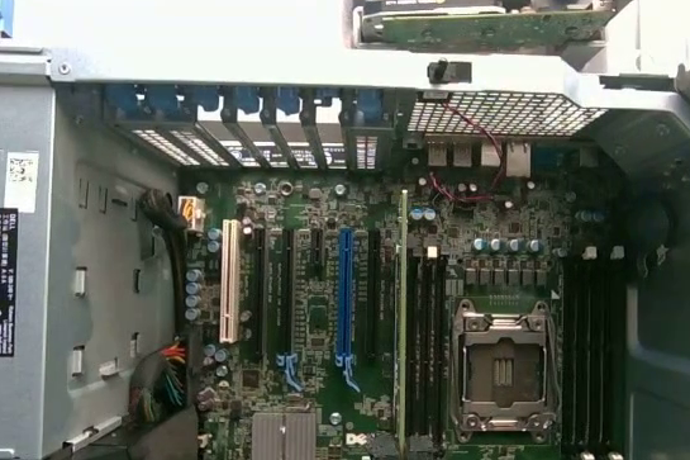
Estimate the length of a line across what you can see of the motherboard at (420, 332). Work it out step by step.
True span ~ 30.5 cm
Edges: (200, 332), (618, 332)
Span in pixels = 618 - 200 = 418 px
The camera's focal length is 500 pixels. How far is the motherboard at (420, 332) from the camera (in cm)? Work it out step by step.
Depth = focal length * true span / span in pixels = 500 * 30.5 / 418 = 36.5 cm
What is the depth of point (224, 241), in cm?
34.7
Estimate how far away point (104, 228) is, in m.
0.262
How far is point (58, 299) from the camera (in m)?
0.223
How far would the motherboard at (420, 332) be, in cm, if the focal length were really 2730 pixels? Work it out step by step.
Depth = focal length * true span / span in pixels = 2730 * 30.5 / 418 = 199.2 cm
